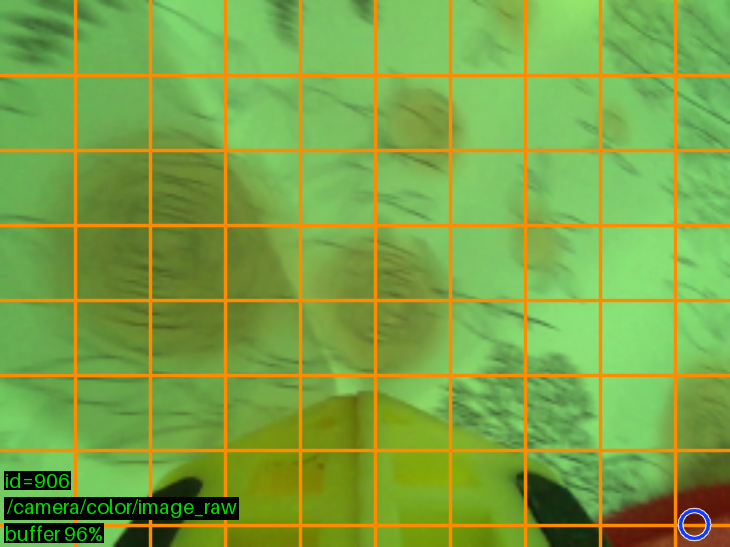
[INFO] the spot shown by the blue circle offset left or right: 0.082 meters right
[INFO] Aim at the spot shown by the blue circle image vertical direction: down
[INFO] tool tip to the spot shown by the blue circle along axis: 0.010 meters
